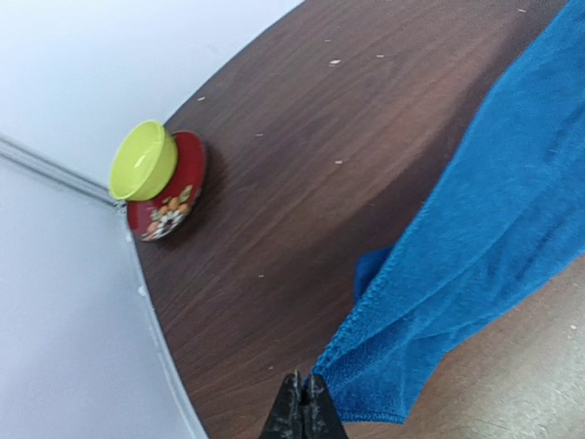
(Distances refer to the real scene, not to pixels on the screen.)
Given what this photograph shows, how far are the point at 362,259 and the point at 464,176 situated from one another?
10.8 cm

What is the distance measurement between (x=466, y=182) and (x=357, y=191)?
96 millimetres

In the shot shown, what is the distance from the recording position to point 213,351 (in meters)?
0.29

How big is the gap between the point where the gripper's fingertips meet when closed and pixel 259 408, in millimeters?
195

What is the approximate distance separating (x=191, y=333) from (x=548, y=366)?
0.33 m

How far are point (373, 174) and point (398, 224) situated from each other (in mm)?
54

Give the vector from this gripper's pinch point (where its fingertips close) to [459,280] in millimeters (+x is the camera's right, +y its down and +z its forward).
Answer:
(113, -16, 106)

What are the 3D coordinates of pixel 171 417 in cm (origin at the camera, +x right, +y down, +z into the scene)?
(-15.2, 22.2, 29.5)

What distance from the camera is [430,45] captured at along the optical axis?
0.919 ft

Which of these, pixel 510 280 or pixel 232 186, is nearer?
pixel 510 280

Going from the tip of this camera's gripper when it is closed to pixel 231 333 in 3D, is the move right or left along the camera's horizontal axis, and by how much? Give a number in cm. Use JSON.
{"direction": "left", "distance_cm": 6.8}

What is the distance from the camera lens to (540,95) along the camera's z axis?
20.4 cm

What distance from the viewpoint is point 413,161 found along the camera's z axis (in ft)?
0.83

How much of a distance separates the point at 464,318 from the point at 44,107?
56.4 cm

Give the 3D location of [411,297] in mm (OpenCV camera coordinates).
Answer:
(77, 48, 201)

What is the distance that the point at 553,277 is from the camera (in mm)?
177

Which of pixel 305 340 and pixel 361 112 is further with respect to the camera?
pixel 361 112

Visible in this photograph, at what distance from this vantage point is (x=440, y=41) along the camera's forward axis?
0.28m

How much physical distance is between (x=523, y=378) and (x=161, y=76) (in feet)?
1.82

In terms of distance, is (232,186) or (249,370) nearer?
(249,370)

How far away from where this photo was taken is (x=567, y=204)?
0.581ft

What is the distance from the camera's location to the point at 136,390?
0.29m

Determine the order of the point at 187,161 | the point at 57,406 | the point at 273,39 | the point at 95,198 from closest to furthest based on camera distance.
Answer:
1. the point at 57,406
2. the point at 187,161
3. the point at 273,39
4. the point at 95,198

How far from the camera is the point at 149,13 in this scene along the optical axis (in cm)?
31.7

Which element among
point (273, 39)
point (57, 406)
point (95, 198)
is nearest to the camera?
point (57, 406)

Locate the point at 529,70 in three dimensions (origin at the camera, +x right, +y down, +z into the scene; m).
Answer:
(0.221, -0.152, 0.212)

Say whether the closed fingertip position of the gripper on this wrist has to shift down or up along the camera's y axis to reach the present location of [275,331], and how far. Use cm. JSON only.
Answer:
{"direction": "down", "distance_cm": 3.9}
